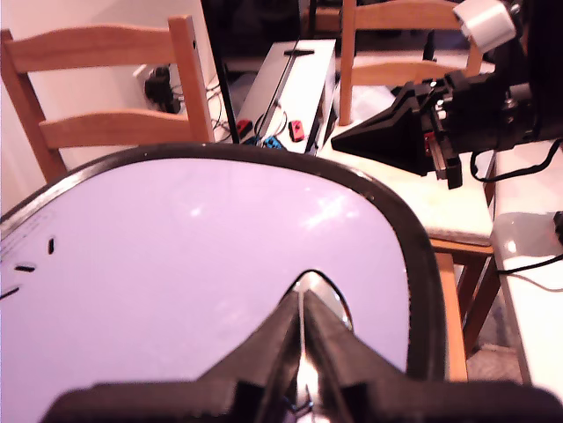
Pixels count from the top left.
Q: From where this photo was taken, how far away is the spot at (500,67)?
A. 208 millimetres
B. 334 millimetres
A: B.
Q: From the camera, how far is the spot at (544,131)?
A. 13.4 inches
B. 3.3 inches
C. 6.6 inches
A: A.
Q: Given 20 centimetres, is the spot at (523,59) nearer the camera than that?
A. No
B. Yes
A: A.
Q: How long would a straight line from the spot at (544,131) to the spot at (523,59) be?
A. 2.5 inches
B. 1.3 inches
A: A.
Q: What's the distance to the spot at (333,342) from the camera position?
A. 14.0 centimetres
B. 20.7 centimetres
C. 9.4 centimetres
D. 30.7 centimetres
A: C.
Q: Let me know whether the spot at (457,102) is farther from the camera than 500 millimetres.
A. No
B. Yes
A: A.
